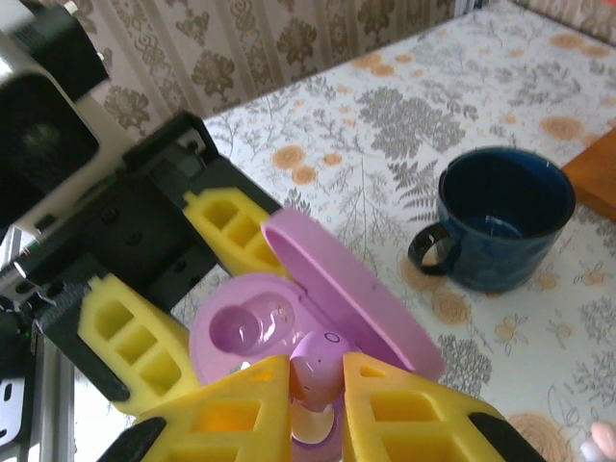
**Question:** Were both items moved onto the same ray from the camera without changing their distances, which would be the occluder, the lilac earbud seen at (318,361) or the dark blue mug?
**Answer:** The lilac earbud.

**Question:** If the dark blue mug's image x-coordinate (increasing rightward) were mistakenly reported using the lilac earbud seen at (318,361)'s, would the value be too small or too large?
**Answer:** Too small.

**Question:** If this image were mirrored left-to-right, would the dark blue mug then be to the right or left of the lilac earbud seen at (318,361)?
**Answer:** Left.

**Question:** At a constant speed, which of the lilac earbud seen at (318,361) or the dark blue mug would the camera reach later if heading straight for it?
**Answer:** The dark blue mug.

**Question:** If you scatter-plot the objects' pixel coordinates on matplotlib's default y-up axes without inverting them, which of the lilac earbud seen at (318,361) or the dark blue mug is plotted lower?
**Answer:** The dark blue mug.

